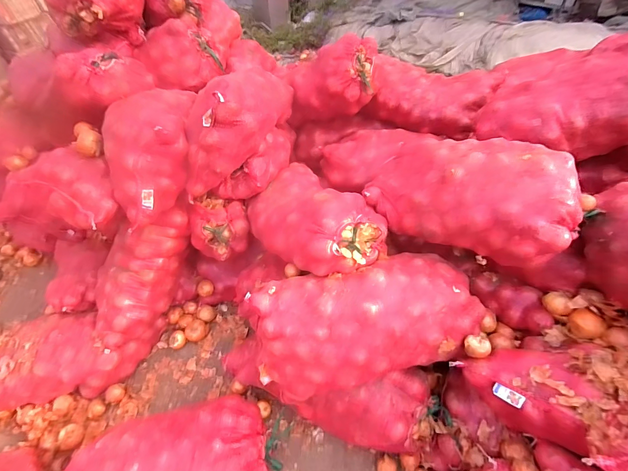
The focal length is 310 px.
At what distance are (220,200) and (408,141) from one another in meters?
0.890

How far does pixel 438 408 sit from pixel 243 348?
0.814 meters

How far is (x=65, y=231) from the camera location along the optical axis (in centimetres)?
163.2

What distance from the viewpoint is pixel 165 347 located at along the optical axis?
60.69 inches

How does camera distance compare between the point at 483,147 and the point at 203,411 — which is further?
the point at 203,411

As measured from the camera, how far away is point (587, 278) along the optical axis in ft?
3.416

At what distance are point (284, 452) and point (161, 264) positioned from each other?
0.946 m

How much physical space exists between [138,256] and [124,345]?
38.5 centimetres

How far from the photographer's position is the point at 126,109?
1238 millimetres

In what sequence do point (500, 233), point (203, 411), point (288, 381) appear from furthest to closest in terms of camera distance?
point (203, 411)
point (288, 381)
point (500, 233)

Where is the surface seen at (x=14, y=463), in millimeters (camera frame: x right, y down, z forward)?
(-966, 736, 1005)

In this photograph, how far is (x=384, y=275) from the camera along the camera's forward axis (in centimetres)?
103.5

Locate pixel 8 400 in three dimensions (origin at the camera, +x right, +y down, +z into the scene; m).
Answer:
(-1.258, 0.680, 1.283)

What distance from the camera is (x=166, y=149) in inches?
45.60

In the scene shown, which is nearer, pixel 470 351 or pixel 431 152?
pixel 470 351

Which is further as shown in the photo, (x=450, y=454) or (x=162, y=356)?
(x=162, y=356)

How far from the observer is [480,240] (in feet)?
3.304

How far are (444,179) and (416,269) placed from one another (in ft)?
1.043

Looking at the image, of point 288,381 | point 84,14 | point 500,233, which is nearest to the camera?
point 500,233

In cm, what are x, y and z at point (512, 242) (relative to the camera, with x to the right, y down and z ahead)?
(60.0, 2.0, 94.2)

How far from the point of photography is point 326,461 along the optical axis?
120.5 centimetres

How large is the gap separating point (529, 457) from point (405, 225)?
803 mm

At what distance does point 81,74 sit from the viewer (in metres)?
1.222
